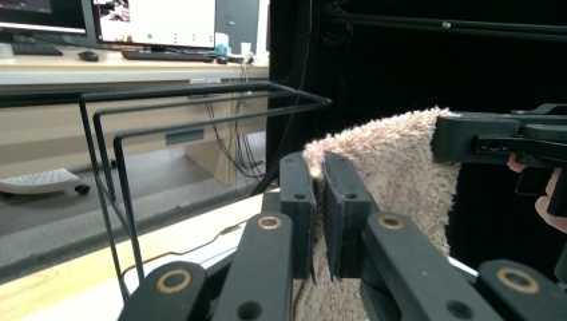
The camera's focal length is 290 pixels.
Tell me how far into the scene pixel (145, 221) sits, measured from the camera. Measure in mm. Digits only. 1449
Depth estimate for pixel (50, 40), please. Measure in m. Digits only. 1.467
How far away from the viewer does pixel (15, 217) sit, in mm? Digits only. 1367
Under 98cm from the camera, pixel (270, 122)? No.
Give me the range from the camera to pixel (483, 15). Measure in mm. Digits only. 961
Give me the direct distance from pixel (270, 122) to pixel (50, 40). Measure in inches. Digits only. 47.1
